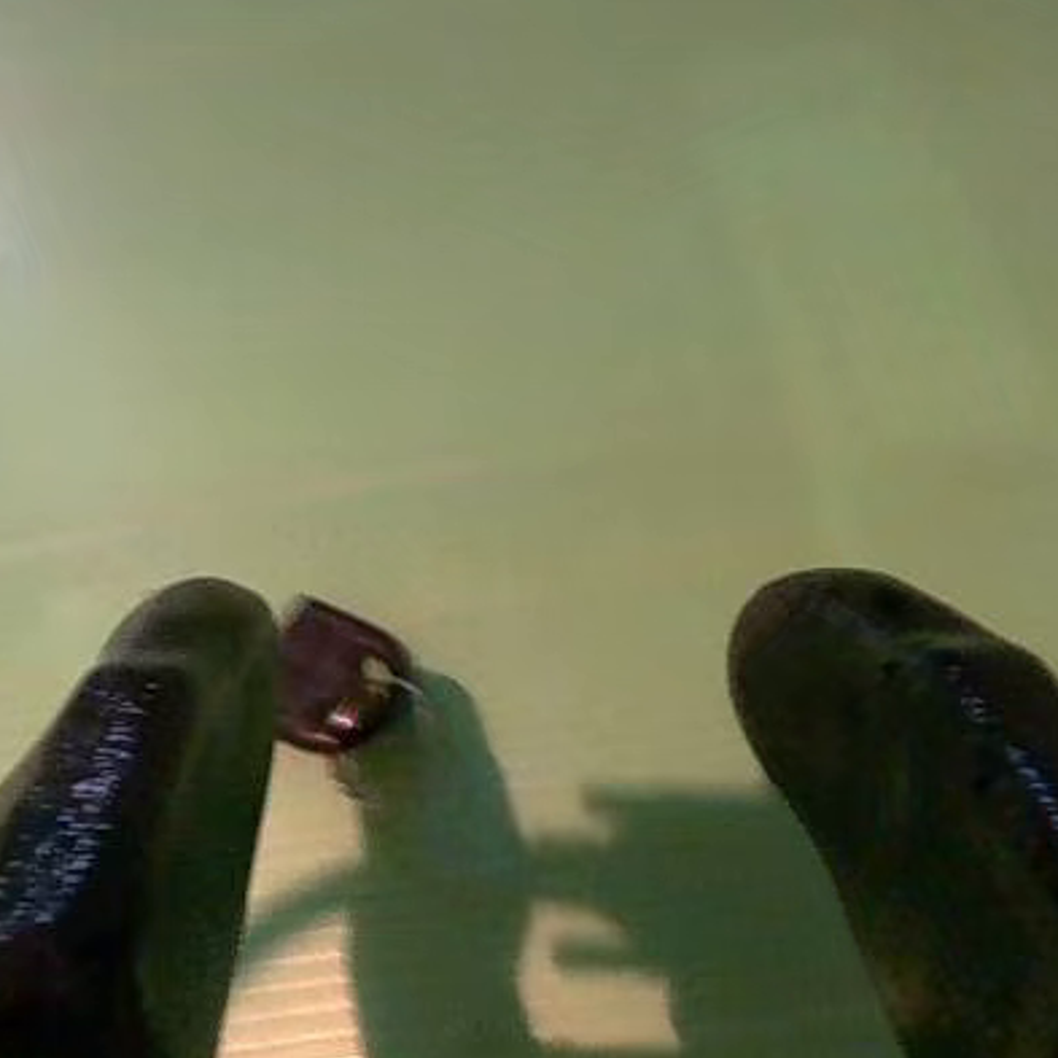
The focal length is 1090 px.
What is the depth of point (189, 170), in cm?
21.5
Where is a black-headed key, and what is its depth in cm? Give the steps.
Pixel: (337, 677)
Edge pixels: (306, 749), (363, 621)
Span in the image = √((363 − 306)² + (749 − 621)²) = 140 px
True span ≈ 2.0 cm
Distance = focal length × true span ÷ span in the image = 1090 × 2.0 ÷ 140 = 15.6 cm
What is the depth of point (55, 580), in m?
0.169
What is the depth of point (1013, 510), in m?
0.155
